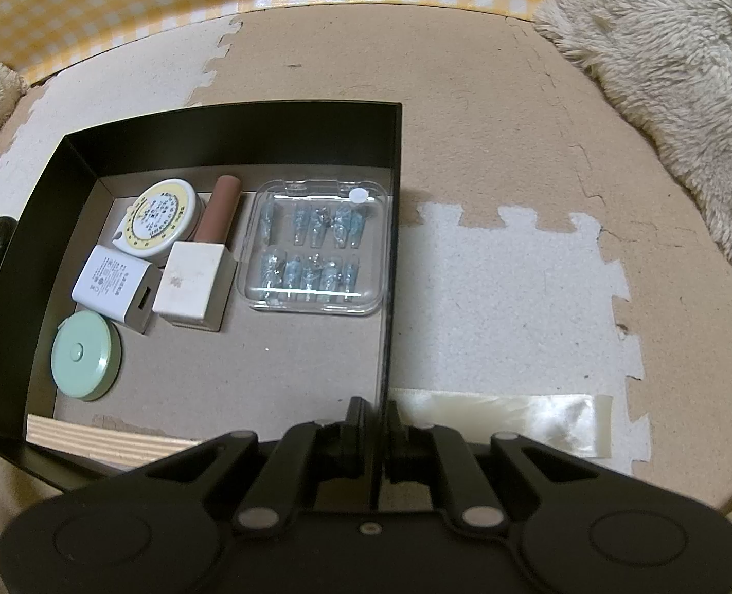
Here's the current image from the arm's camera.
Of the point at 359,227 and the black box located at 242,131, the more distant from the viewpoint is the point at 359,227.
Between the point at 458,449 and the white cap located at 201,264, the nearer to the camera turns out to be the point at 458,449.
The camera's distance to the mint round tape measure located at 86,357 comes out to 6.4 in.
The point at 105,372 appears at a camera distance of 6.4 in.
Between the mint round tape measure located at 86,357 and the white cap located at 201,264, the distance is 3.3 in.
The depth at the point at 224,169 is 7.7 in.
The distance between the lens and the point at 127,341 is 7.1 in.
